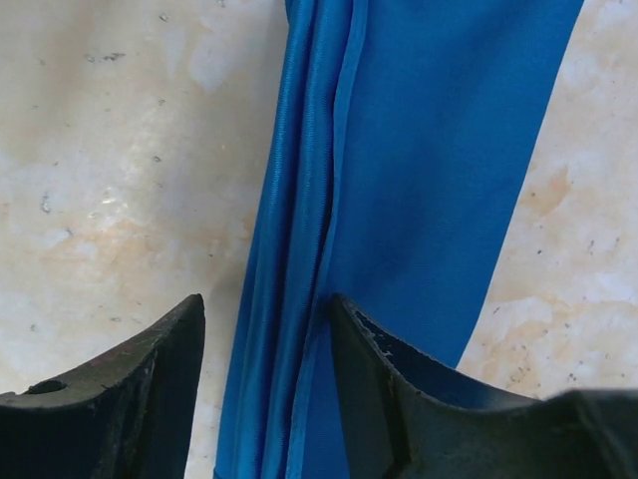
**Question:** Measure the spot at x=277, y=365 to the spot at x=578, y=271, straight line. Answer in cm. Answer in JSON.
**Answer:** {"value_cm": 13.2}

**Question:** Tell me how far it is between the spot at x=160, y=193 and the spot at x=392, y=47. Answer in cm. Answer in JSON.
**Answer:** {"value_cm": 9.0}

**Question:** Find the distance between the spot at x=160, y=193 and the camera. Answer in cm. Answer in JSON.
**Answer:** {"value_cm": 14.3}

